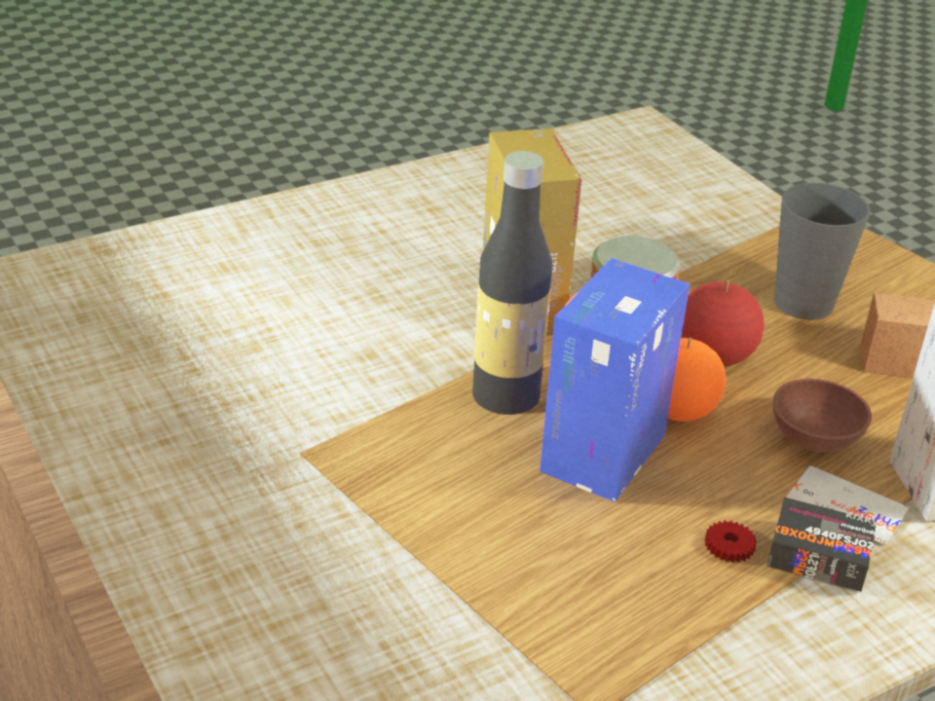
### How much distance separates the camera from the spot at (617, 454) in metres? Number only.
1.10

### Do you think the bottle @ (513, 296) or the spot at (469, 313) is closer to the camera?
bottle @ (513, 296)

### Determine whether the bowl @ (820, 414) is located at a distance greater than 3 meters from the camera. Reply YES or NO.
NO.

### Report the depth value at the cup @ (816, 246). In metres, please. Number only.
1.29

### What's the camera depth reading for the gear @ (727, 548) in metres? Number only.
1.08

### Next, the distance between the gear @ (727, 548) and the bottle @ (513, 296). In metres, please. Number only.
0.26

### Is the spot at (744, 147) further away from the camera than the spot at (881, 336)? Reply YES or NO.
YES.

